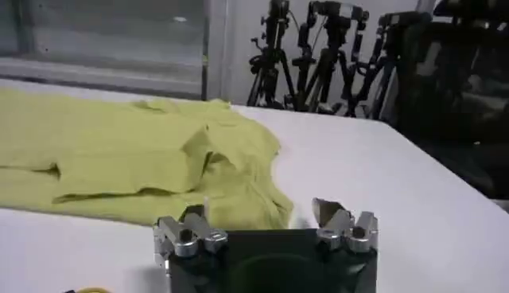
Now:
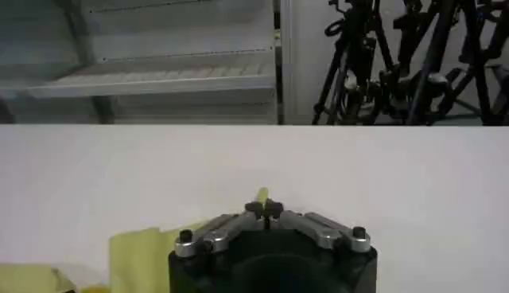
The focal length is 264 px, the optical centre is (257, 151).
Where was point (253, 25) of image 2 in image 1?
[192, 46]
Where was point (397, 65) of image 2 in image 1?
[296, 93]
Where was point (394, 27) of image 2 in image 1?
[293, 64]
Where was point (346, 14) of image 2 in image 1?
[262, 50]
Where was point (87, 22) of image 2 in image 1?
[34, 13]
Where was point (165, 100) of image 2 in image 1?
hidden
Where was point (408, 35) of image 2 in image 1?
[302, 72]
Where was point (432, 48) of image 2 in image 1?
[319, 84]
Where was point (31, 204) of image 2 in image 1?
[9, 112]
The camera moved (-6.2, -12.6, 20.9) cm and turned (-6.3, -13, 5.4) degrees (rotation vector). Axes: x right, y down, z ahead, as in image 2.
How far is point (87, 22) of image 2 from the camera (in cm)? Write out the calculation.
Same point in image 1: (34, 13)
Lens distortion: small
With the camera's turn undone = (34, 13) rotated by (6.3, 13, -5.4) degrees = (101, 16)
Parallax in x = 101 - 87 = 14 px
Pixels from centre = 101 - 257 = -156 px
Depth = (focal length * move right - pixels from centre * move ahead) / parallax = (264 * (-6.2) - (-156) * 20.9) / 14 = (-1636.8 - (-3260.4)) / 14 = 1623.6 / 14 = 116.0 cm
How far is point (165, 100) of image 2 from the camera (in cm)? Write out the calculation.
Same point in image 1: hidden, so can't triangulate
Depth by eye ~ 126.6 cm
